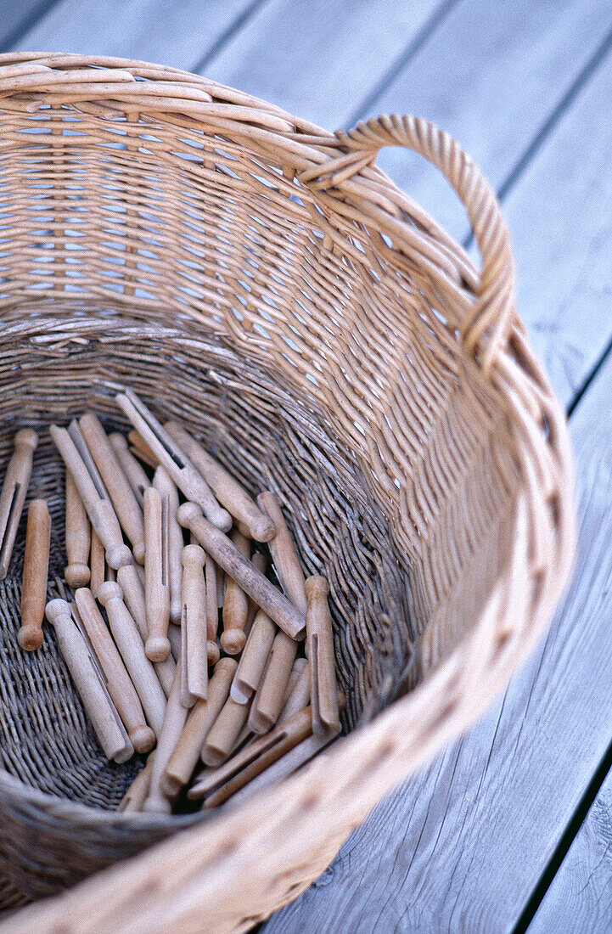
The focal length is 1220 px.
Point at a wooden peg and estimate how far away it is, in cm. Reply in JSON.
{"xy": [156, 575], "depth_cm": 71.0}
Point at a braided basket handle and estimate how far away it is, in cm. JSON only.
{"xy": [478, 211], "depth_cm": 52.8}
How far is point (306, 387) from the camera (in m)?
0.720
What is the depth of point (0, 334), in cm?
71.5
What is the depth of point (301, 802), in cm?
45.9
